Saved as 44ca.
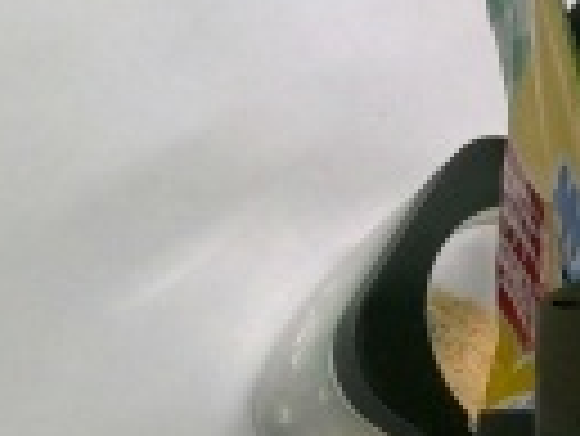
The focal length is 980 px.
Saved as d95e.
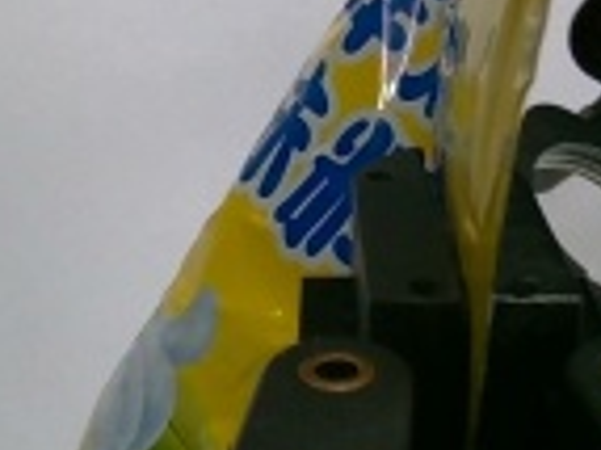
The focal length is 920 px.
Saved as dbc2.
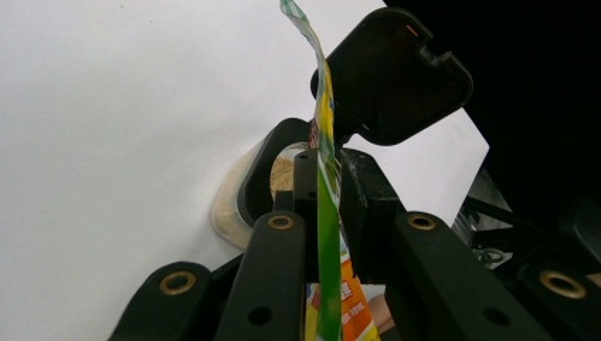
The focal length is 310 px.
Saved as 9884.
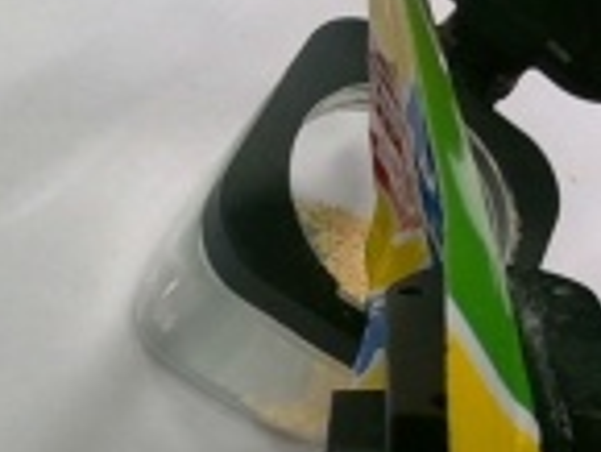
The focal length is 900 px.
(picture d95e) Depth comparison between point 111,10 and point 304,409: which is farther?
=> That would be point 111,10.
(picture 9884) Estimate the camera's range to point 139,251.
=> Around 26 cm.
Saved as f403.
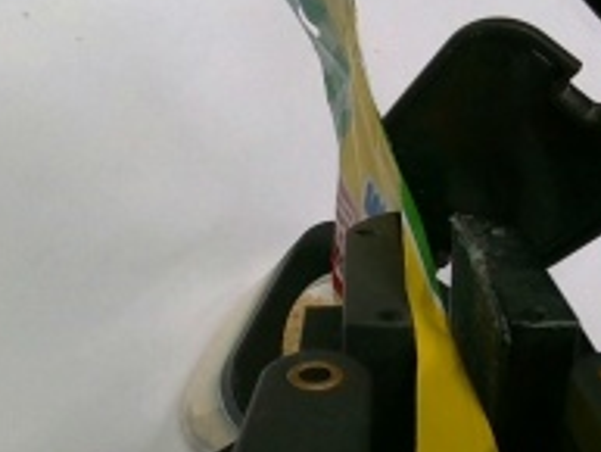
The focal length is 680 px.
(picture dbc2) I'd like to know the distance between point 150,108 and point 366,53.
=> It comes to 16 cm.
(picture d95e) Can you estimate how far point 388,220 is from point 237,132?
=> About 26 cm.
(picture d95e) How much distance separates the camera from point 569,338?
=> Approximately 8 cm.
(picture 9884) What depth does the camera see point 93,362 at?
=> Looks like 25 cm.
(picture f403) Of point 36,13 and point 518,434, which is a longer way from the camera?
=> It's point 36,13.
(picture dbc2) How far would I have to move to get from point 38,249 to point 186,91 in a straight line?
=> Best guess: 14 cm.
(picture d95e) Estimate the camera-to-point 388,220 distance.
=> 10 cm, roughly.
